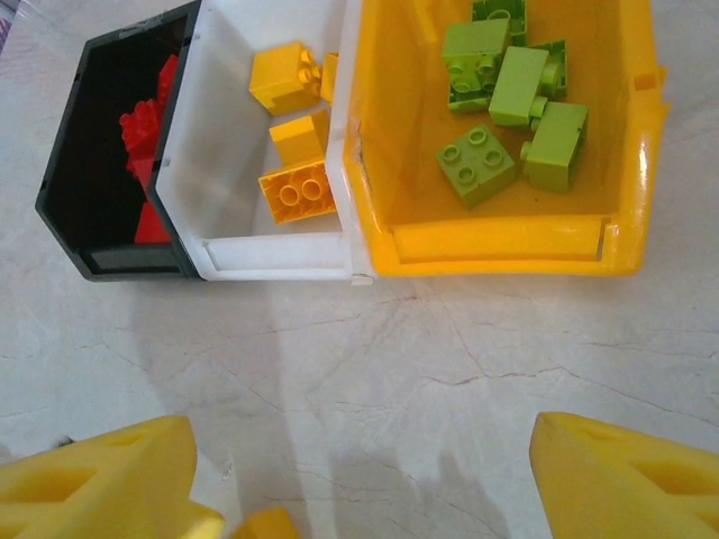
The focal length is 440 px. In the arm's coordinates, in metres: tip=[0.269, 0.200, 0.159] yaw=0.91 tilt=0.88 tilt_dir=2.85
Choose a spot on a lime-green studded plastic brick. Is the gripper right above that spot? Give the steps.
Lime-green studded plastic brick: at (478, 167)
Where the gripper would land: (480, 432)
Gap right in the image ≈ 0.017 m
Gap up in the image ≈ 0.131 m
Image right, in the arm's axes = (cos(yaw), sin(yaw)) = (cos(0.91), sin(0.91)) = (0.614, 0.790)
Image up, in the arm's axes = (-sin(yaw), cos(yaw)) = (-0.790, 0.614)
Move = gap right × image right + gap up × image up = 0.017 × (0.614, 0.790) + 0.131 × (-0.790, 0.614) = (-0.093, 0.094) m
Goal = tip + move = (0.269, 0.200) + (-0.093, 0.094) = (0.176, 0.294) m
Length of the move = √((-0.093)² + 0.094²) = 0.132 m
Lined up (within 0.02 m)? 0.132 ≥ 0.02, so no
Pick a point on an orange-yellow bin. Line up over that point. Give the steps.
Orange-yellow bin: at (588, 230)
Where the gripper would land: (480, 432)
Gap right in the image ≈ 0.060 m
Gap up in the image ≈ 0.078 m
Image right, in the arm's axes = (cos(yaw), sin(yaw)) = (cos(0.91), sin(0.91)) = (0.614, 0.790)
Image up, in the arm's axes = (-sin(yaw), cos(yaw)) = (-0.790, 0.614)
Move = gap right × image right + gap up × image up = 0.060 × (0.614, 0.790) + 0.078 × (-0.790, 0.614) = (-0.025, 0.095) m
Goal = tip + move = (0.269, 0.200) + (-0.025, 0.095) = (0.244, 0.295) m
Length of the move = √((-0.025)² + 0.095²) = 0.098 m
Lined up already (within 0.02 m)? 0.098 ≥ 0.02, so no
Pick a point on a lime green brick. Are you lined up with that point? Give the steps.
Lime green brick: at (475, 45)
Where the gripper would land: (480, 432)
Gap right in the image ≈ 0.027 m
Gap up in the image ≈ 0.185 m
Image right, in the arm's axes = (cos(yaw), sin(yaw)) = (cos(0.91), sin(0.91)) = (0.614, 0.790)
Image up, in the arm's axes = (-sin(yaw), cos(yaw)) = (-0.790, 0.614)
Move = gap right × image right + gap up × image up = 0.027 × (0.614, 0.790) + 0.185 × (-0.790, 0.614) = (-0.130, 0.135) m
Goal = tip + move = (0.269, 0.200) + (-0.130, 0.135) = (0.139, 0.335) m
Length of the move = √((-0.130)² + 0.135²) = 0.187 m
Lined up (within 0.02 m)? 0.187 ≥ 0.02, so no
